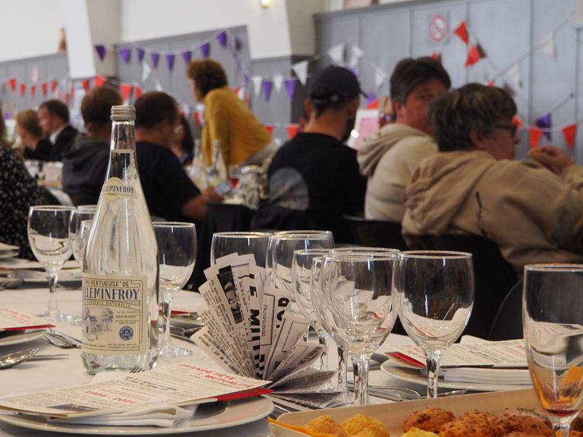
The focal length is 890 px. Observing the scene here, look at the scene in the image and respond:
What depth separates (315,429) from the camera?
0.80 meters

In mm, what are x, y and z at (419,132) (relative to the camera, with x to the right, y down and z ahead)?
(485, -325, 3437)

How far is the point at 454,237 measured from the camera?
2.65m

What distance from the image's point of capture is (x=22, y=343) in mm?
1320

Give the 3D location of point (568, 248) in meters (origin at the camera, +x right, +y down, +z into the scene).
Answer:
(0.88, 0.10, 2.88)

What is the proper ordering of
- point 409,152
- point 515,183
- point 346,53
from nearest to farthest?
point 515,183, point 409,152, point 346,53

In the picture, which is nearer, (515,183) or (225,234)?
(225,234)

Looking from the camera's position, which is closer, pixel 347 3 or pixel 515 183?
pixel 515 183

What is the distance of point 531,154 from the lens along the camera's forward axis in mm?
3512

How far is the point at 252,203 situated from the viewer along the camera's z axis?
388 centimetres

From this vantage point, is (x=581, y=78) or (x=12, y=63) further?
(x=12, y=63)

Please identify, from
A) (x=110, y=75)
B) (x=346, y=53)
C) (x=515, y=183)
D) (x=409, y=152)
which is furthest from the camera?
(x=110, y=75)

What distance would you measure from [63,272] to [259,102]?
238 inches

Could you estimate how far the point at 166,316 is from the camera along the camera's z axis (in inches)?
53.0

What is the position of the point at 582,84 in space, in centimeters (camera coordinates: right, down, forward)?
(180, -83, 565)

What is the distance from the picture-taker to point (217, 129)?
5.93m

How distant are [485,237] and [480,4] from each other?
13.2 ft

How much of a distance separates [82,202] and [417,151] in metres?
2.03

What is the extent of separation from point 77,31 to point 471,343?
9.60 meters

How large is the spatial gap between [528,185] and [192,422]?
6.60 feet

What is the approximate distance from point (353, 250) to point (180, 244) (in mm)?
332

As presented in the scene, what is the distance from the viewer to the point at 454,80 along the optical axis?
643cm

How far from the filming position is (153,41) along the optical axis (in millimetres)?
9625
